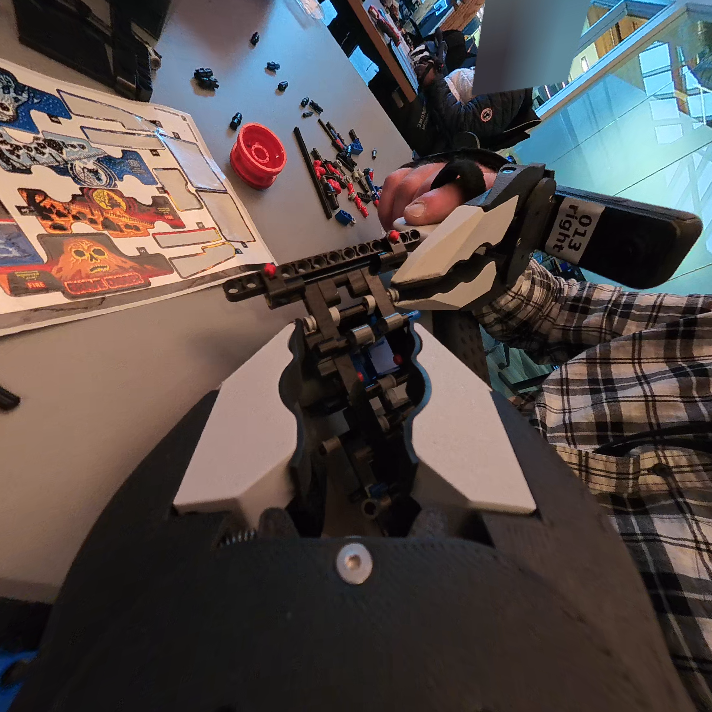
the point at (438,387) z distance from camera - 4 inches
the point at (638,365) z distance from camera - 12 inches
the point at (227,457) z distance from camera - 3 inches
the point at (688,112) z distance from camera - 93 inches
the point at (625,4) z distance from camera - 128 inches
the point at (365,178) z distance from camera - 14 inches
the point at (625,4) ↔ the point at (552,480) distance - 227 inches
